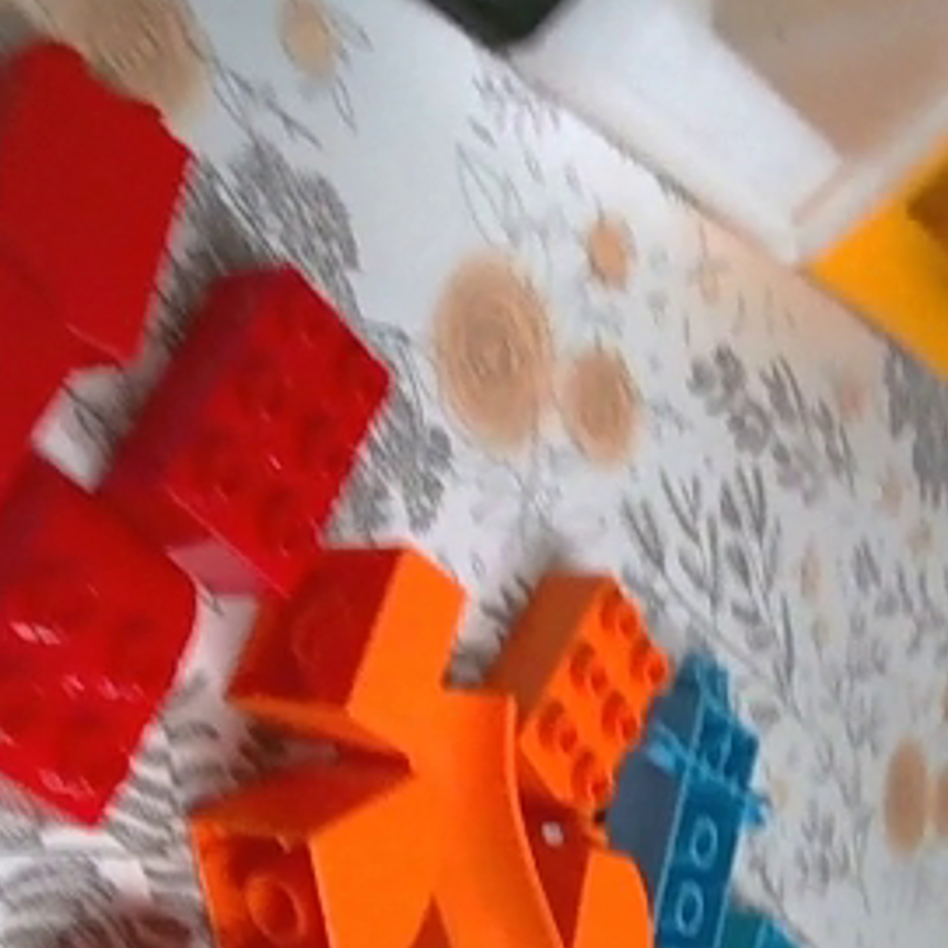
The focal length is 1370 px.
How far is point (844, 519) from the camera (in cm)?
43.9
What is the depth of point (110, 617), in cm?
20.1
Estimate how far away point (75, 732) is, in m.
0.194
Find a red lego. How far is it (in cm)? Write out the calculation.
Position in the image: (246, 442)
Endpoints: (182, 560), (330, 306)
Size in pixels = sqrt((330 - 182)**2 + (560 - 306)**2) = 294 px
Actual size ~ 5.0 cm
Distance = focal length * actual size / size in pixels = 1370 * 5.0 / 294 = 23.3 cm
